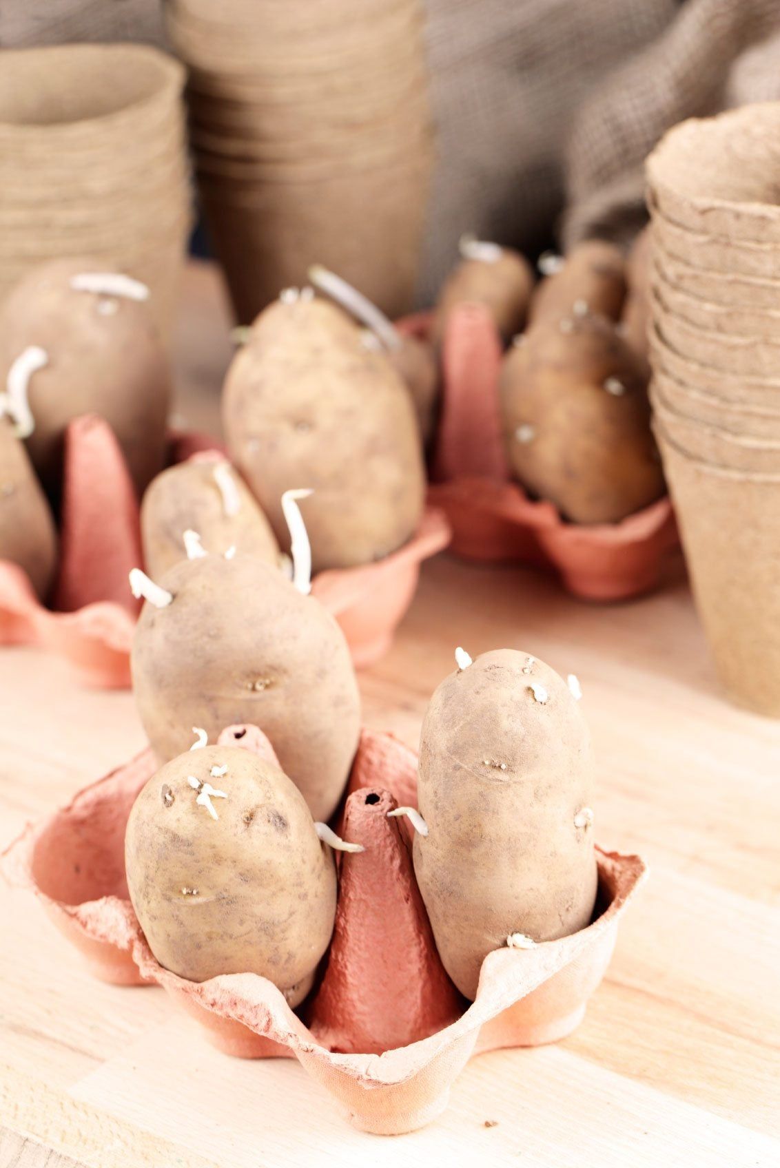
**Question:** Compare the depth of the sprouting potato at (504, 810) and the cardboard pot at (322, 229); which is closer to the camera? Answer in a sentence.
**Answer:** It's the sprouting potato.

**Question:** How far do you reckon the surface at (683, 706) is from the cardboard pot at (322, 229)? Tell me briefly.
**Answer:** ~0.21 meters

**Question:** how far is it the surface at (255, 98) to the sprouting potato at (504, 810)
Tell me briefly.
**Answer:** 0.31 meters or so.

**Question:** Tell me the distance between the surface at (551, 120) and the surface at (462, 415). Tell me briefly.
**Answer:** 0.17 meters

**Question:** What's the camera depth reading for the surface at (551, 120)? Tell me briefly.
**Answer:** About 0.80 meters from the camera.

**Question:** How far back from the lens is the surface at (462, 415)? Tell me briefly.
**Answer:** Around 0.68 meters.

